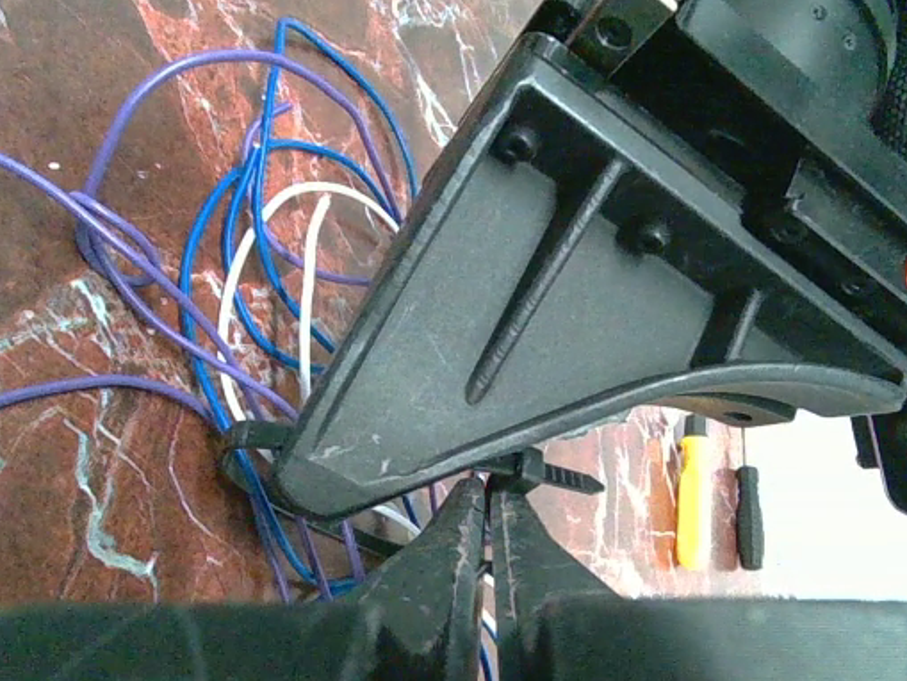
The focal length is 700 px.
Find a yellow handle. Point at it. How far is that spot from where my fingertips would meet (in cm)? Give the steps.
Where the fingertips would meet: pixel (466, 493), depth ≈ 14.9 cm
Yellow handle: pixel (695, 508), depth ≈ 36.9 cm
Forward = object depth - fingertip depth = 36.9 - 14.9 = 22.0 cm
Right of the fingertips ≈ 11.3 cm
Down from the fingertips ≈ 3.5 cm
Distance = sqrt(forward^2 + right^2 + down^2) = sqrt(22.0^2 + 11.3^2 + 3.5^2) = 25.0 cm
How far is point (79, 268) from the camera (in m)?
0.125
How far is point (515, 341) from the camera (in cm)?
12.2
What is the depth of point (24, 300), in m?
0.117
